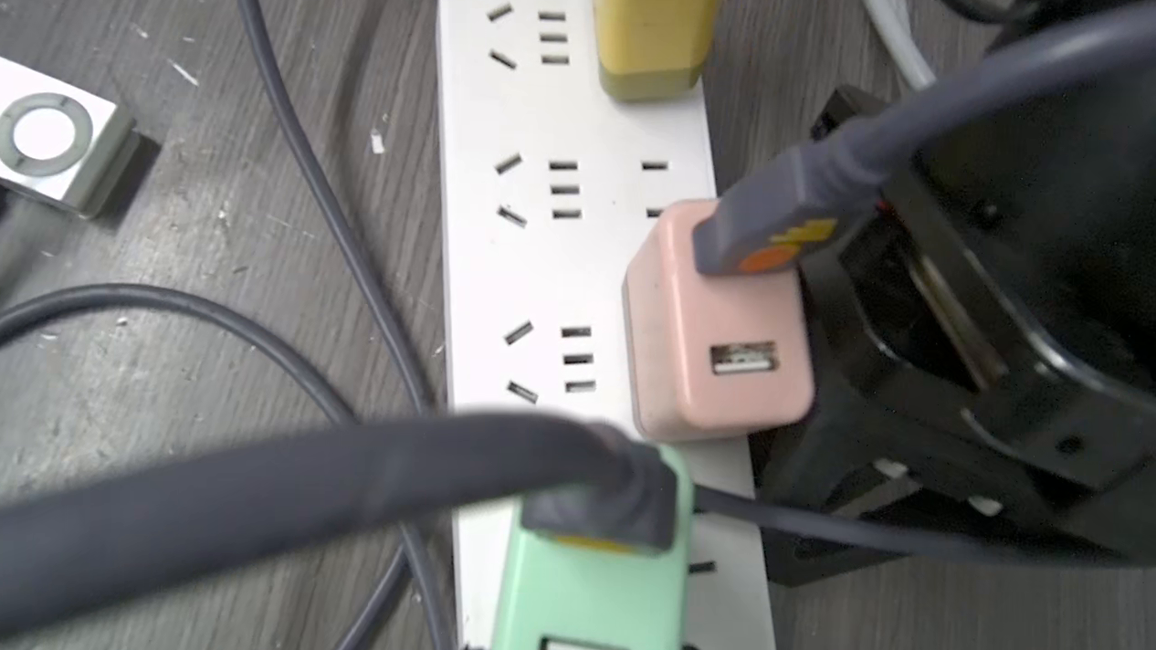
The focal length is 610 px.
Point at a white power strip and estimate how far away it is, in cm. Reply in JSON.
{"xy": [499, 249], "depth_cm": 15.2}
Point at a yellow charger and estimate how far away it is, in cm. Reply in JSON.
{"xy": [655, 4], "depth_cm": 13.5}
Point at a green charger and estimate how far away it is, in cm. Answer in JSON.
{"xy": [584, 627], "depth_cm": 7.7}
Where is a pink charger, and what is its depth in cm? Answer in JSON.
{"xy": [717, 335], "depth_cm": 10.9}
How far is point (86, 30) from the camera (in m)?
0.18
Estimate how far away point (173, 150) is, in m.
0.17
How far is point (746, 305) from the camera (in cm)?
11.0
